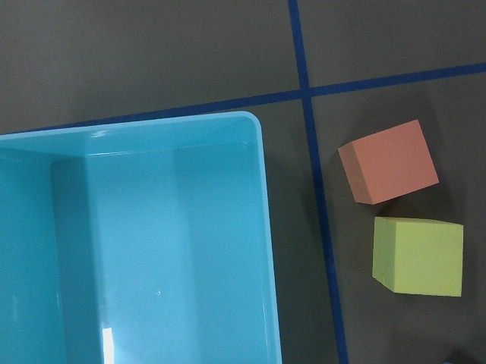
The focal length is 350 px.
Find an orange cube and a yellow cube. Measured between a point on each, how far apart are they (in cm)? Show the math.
Orange cube: at (388, 162), depth ≈ 31.7 cm
Yellow cube: at (418, 255), depth ≈ 31.5 cm
Offset across the image ≈ 8.8 cm
Depth offset = 31.7 − 31.5 = 0.2 cm
Distance = √(offset across the image² + depth offset²) = √(8.8² + 0.2²) = 8.8 cm
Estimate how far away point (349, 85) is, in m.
0.375
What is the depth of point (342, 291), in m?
0.373
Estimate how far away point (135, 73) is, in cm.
38.2
